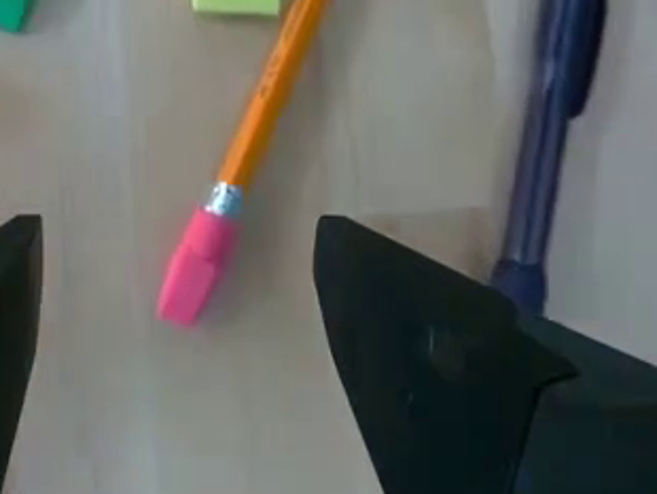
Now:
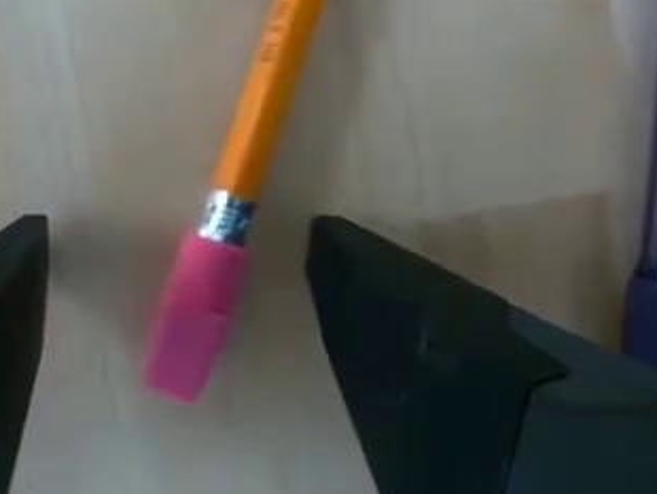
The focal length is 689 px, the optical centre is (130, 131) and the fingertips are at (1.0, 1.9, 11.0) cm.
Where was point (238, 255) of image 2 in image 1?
[233, 225]
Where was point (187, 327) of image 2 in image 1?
[193, 273]
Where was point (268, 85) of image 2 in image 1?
[261, 113]
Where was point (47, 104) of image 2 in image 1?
[104, 113]
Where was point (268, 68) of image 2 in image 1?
[262, 101]
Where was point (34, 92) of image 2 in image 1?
[96, 103]
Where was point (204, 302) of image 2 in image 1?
[205, 256]
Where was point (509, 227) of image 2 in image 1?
[415, 228]
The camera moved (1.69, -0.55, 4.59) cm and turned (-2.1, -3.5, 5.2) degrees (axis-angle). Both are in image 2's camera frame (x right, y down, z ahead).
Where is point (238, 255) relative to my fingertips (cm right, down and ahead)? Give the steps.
Match in image 1: (233, 225)
Lens distortion: small
Corrected for the turn = (233, 225) rotated by (2.1, 3.5, -5.2) degrees = (283, 189)
Shift in y = 189 - 255 = -66 px
Pixels from centre = 189 - 131 = 58 px
Depth = (focal length * move down - pixels from centre * move ahead) / shift = (689 * (-0.55) - 58 * 4.59) / (-66) = (-378.95 - 266.22) / (-66) = -645.17 / (-66) = 9.8 cm
Right of the camera = (x - centre x) * depth / focal length = (238 - 130) * 9.8 / 689 = 1.5 cm
Down from the camera = (y - centre y) * depth / focal length = (255 - 131) * 9.8 / 689 = 1.8 cm
From the fingertips = (right, down, depth) - fingertips = (1.5, 1.8, 9.8) - (1.0, 1.9, 11.0) = (0.5, -0.1, -1.2) cm
Would the fingertips close on that exact spot? yes
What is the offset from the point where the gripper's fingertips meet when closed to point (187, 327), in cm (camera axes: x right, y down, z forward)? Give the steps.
Match in image 1: (193, 273)
Lens distortion: small
Corrected for the turn = (193, 273) rotated by (2.1, 3.5, -5.2) degrees = (247, 240)
Shift in y = 240 - 327 = -87 px
Pixels from centre = 240 - 131 = 109 px
Depth = (focal length * move down - pixels from centre * move ahead) / shift = (689 * (-0.55) - 109 * 4.59) / (-87) = (-378.95 - 500.31) / (-87) = -879.26 / (-87) = 10.1 cm
Right of the camera = (x - centre x) * depth / focal length = (187 - 130) * 10.1 / 689 = 0.8 cm
Down from the camera = (y - centre y) * depth / focal length = (327 - 131) * 10.1 / 689 = 2.9 cm
From the fingertips = (right, down, depth) - fingertips = (0.8, 2.9, 10.1) - (1.0, 1.9, 11.0) = (-0.2, 1.0, -0.9) cm
Would the fingertips close on that exact spot? yes
